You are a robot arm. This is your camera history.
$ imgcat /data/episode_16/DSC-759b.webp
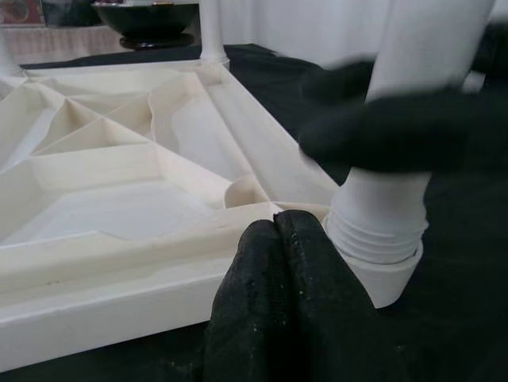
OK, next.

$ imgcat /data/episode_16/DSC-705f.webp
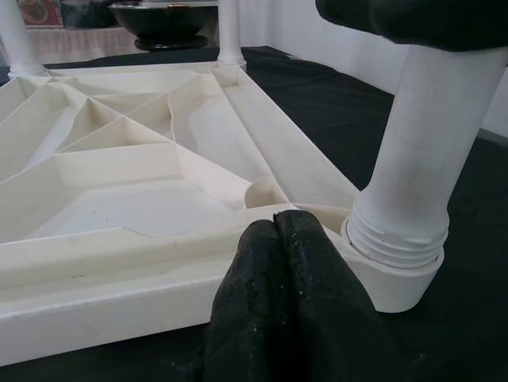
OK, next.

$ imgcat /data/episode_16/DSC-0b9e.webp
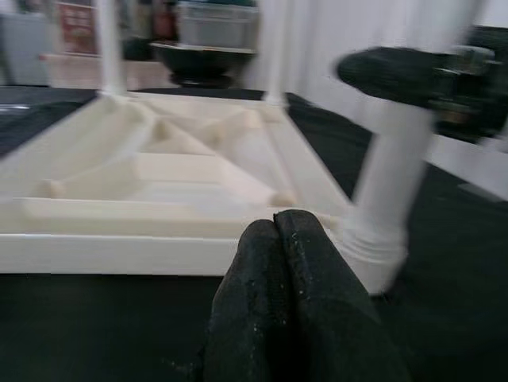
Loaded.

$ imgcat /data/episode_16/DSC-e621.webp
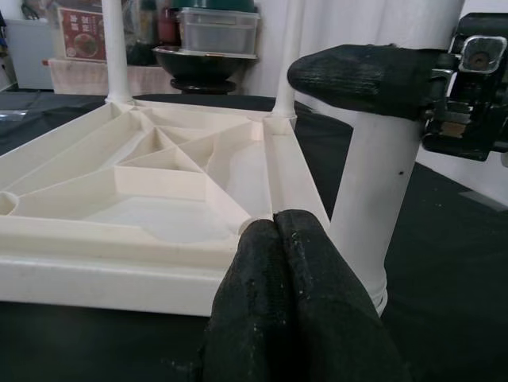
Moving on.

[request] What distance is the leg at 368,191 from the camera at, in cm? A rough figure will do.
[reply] 17
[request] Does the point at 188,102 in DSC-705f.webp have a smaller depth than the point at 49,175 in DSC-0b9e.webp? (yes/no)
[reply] No.
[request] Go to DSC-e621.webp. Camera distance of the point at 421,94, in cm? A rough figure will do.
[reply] 13
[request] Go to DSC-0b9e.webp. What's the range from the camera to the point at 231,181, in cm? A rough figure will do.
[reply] 32
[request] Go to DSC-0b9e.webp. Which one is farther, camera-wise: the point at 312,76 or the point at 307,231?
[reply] point at 312,76
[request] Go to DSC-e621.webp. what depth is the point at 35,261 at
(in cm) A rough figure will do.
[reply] 18
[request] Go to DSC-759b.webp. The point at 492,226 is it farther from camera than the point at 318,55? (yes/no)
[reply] No.
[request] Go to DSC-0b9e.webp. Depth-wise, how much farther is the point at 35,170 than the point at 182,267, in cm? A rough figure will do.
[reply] 6
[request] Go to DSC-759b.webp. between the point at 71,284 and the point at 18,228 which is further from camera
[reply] point at 18,228
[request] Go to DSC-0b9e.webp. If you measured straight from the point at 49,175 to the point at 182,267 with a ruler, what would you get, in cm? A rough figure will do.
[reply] 17
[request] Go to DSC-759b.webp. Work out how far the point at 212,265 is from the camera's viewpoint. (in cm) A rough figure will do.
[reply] 16
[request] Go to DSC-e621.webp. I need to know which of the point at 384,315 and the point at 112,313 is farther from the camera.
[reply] point at 384,315
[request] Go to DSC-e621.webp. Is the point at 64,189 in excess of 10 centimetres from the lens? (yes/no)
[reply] Yes.
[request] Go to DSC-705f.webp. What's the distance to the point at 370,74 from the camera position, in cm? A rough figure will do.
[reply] 56
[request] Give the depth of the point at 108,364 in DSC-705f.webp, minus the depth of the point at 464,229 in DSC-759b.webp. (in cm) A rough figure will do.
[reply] -8
